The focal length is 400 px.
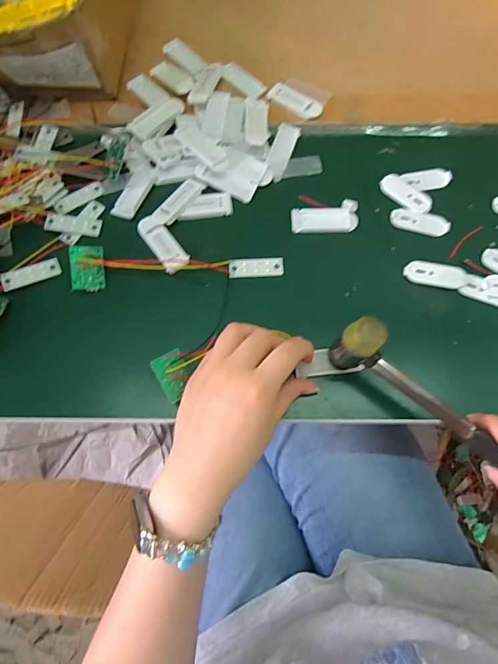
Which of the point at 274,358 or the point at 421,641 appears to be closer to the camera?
the point at 274,358

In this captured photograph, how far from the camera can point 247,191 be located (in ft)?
1.21

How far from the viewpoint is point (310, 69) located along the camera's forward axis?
1.348 feet

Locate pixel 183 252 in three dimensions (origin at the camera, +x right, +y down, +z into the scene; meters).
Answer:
(-0.057, -0.069, 0.349)

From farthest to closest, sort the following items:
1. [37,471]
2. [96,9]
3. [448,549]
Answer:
[37,471] → [448,549] → [96,9]

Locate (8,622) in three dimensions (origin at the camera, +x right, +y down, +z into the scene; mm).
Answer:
(-464, 560, 782)

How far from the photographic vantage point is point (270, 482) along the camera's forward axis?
462 mm

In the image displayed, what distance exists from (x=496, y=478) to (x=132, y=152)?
1.302 ft

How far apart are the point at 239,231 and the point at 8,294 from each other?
7.95 inches

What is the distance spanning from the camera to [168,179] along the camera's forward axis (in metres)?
0.37

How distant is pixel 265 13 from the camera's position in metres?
0.44

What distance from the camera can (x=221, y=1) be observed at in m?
0.44

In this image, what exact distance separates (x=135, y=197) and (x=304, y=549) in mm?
408

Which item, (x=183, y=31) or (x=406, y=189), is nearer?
(x=406, y=189)

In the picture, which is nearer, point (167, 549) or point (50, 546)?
point (167, 549)

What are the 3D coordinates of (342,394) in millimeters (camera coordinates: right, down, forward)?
(74, 50, 319)

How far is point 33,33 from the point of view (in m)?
0.32

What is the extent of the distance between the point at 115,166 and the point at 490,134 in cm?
36.2

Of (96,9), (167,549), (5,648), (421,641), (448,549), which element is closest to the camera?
(167,549)

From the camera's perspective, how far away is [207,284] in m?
0.34

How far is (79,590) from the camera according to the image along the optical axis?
19.81 inches

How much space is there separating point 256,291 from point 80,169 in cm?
20.0

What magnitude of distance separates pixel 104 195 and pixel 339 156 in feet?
0.73
